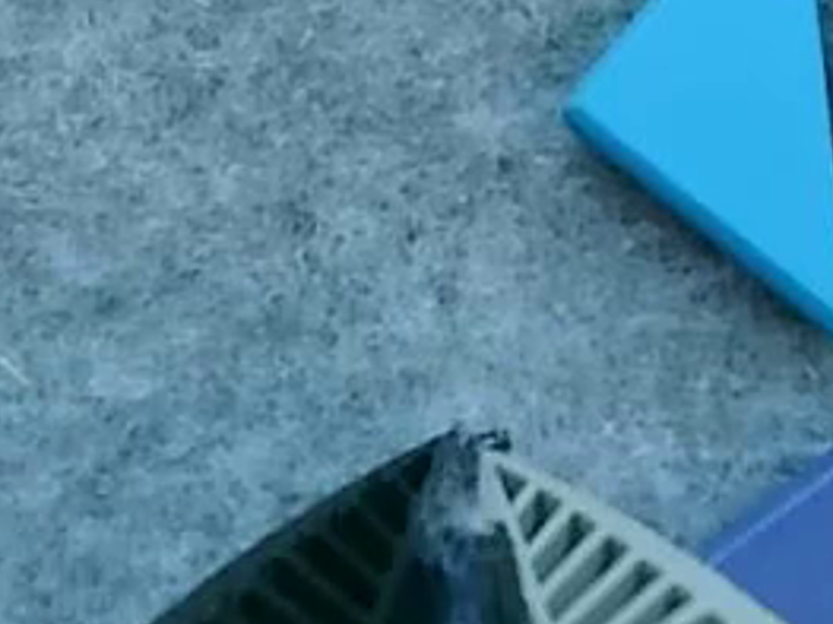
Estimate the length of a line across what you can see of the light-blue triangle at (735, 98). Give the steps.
Physical size ≈ 2.3 cm
Edge pixels: (567, 116), (829, 89)
Size in pixels = √((829 - 567)² + (116 - 89)²) = 263 px
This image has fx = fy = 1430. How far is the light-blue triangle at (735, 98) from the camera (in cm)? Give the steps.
Depth = focal length · physical size / size in pixels = 1430 · 2.3 / 263 = 12.5 cm
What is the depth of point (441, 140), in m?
0.138
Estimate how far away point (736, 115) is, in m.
0.127
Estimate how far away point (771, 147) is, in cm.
12.6
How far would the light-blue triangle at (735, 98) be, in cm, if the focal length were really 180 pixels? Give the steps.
Depth = focal length · physical size / size in pixels = 180 · 2.3 / 263 = 1.6 cm
